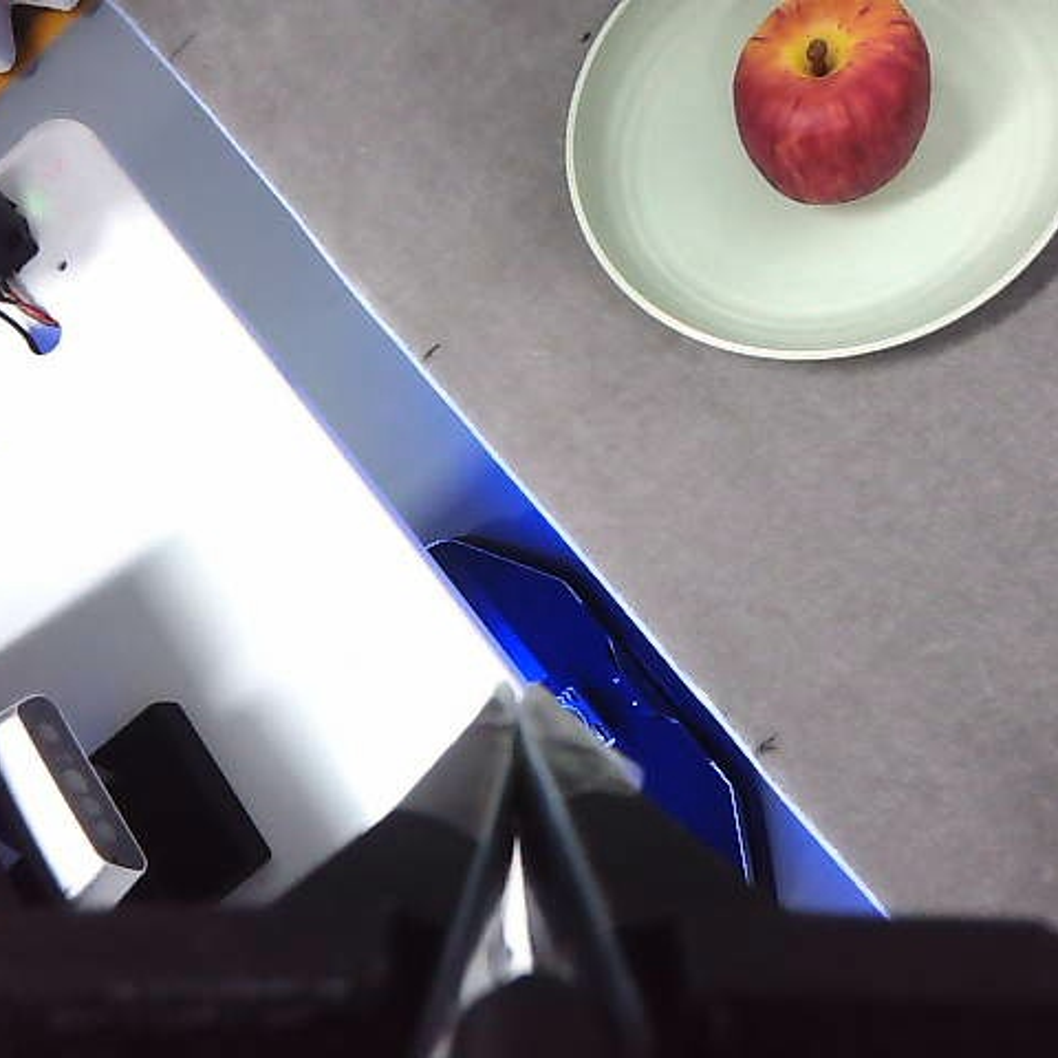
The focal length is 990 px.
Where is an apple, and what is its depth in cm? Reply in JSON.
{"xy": [834, 82], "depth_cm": 34.3}
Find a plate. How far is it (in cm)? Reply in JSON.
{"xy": [746, 270], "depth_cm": 41.2}
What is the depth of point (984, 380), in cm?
38.2
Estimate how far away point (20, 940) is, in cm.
5.5
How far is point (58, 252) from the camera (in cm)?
50.3
